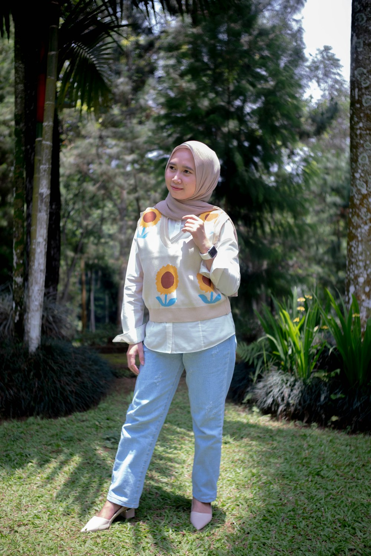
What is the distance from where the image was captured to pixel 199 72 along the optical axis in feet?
22.4

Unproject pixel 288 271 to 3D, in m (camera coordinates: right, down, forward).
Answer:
(1.74, -0.11, 7.55)

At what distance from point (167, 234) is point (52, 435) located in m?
1.96

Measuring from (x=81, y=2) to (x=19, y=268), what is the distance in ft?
7.85

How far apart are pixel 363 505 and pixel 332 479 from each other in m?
0.31

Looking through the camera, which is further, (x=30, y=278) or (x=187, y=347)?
(x=30, y=278)

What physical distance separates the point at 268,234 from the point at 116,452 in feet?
17.2

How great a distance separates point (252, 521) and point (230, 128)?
579cm

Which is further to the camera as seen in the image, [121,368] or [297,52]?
[297,52]

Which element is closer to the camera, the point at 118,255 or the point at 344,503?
the point at 344,503

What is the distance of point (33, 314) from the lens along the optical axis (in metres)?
3.90

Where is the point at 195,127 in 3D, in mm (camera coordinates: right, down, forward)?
(149, -2274, 6723)

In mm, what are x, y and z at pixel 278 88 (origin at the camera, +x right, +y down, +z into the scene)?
(1362, -2787, 6520)

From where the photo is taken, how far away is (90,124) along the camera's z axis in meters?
11.4

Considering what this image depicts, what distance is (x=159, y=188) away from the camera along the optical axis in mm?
7629

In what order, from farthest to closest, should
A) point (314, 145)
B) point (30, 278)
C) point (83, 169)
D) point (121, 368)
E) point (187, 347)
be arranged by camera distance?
point (83, 169) > point (314, 145) > point (121, 368) > point (30, 278) > point (187, 347)

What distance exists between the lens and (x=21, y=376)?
3637 millimetres

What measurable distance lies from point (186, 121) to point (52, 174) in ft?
8.00

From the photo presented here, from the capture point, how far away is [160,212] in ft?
6.61

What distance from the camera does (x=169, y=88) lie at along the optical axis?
7.06 m

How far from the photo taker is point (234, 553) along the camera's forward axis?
181cm

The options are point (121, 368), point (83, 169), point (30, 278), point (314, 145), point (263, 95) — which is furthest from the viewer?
point (83, 169)

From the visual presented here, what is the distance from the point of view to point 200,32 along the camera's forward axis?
273 inches
